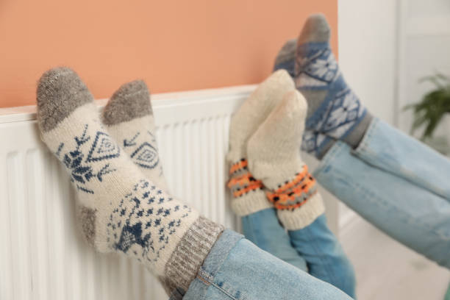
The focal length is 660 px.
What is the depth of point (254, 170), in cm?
112.2
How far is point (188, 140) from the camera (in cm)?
105.7
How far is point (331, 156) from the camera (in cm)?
120.9
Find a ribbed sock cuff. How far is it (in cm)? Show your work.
Pixel: (190, 254)
Endpoints: (166, 291), (212, 221)
Apparent span = √((212 - 166)² + (291 - 221)²) = 84 px
Real span ≈ 10.9 cm
Distance from the camera = focal length × real span / apparent span = 660 × 10.9 / 84 = 85.6 cm
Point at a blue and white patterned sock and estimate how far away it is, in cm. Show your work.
Pixel: (323, 90)
Endpoints: (303, 28), (354, 147)
Apparent span = √((354 - 303)² + (147 - 28)²) = 129 px
Real span ≈ 24.0 cm
Distance from the camera = focal length × real span / apparent span = 660 × 24.0 / 129 = 122.8 cm
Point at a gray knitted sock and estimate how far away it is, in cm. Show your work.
Pixel: (118, 189)
Endpoints: (39, 81), (191, 279)
Apparent span = √((191 - 39)² + (279 - 81)²) = 250 px
Real span ≈ 33.2 cm
Distance from the camera = focal length × real span / apparent span = 660 × 33.2 / 250 = 87.6 cm
